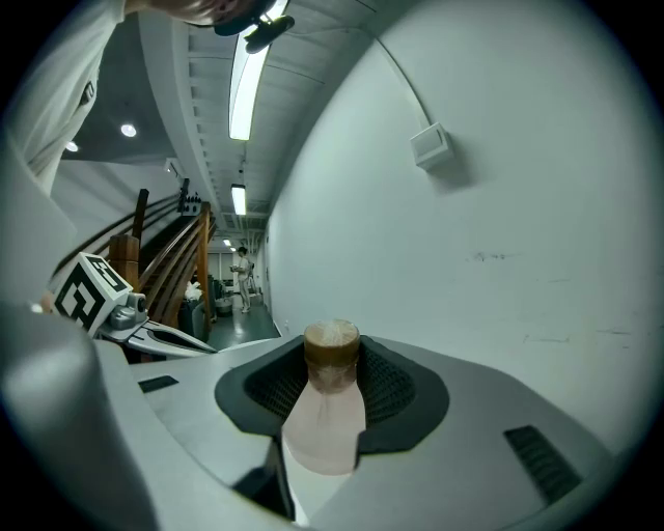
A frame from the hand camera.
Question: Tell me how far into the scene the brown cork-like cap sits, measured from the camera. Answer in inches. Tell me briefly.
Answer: Somewhere near 3.2 inches.

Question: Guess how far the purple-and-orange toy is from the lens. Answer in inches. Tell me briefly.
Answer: I can't see the purple-and-orange toy here.

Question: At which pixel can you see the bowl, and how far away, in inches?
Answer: I can't find the bowl in this picture.

